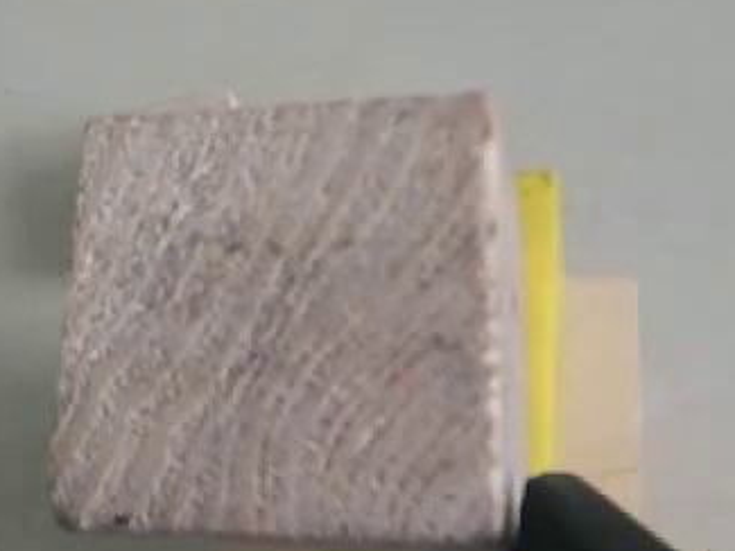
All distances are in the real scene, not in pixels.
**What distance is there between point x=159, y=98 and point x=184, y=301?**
253 mm.

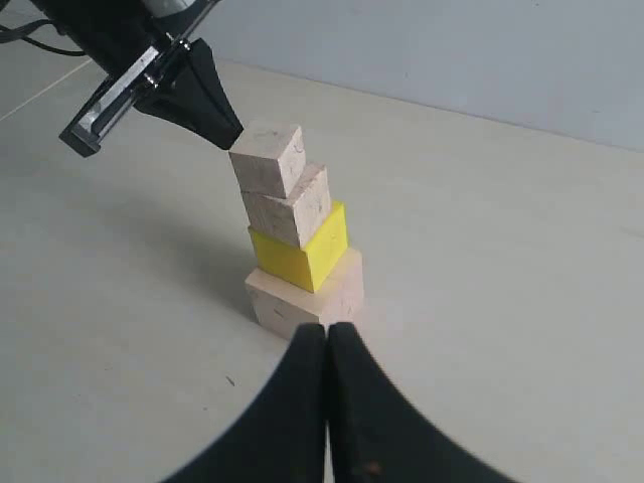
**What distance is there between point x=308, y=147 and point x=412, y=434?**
660 mm.

